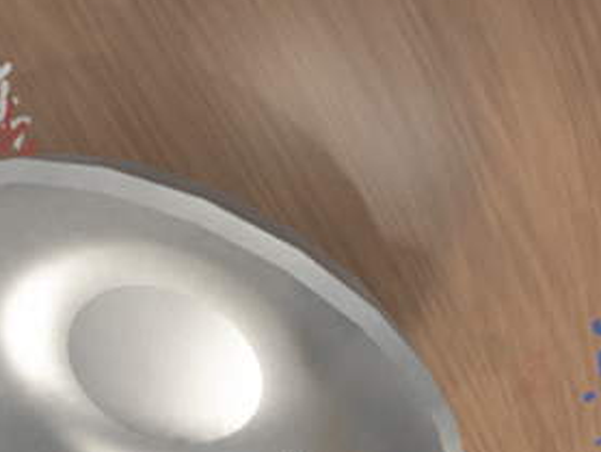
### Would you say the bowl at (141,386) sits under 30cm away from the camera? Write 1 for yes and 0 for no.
1

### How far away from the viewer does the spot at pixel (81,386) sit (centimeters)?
About 12.1cm

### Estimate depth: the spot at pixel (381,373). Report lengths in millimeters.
About 88mm

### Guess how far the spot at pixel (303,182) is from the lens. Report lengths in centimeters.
About 10.1cm

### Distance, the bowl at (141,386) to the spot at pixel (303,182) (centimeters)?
About 7.1cm

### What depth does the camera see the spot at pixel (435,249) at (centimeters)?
About 10.5cm

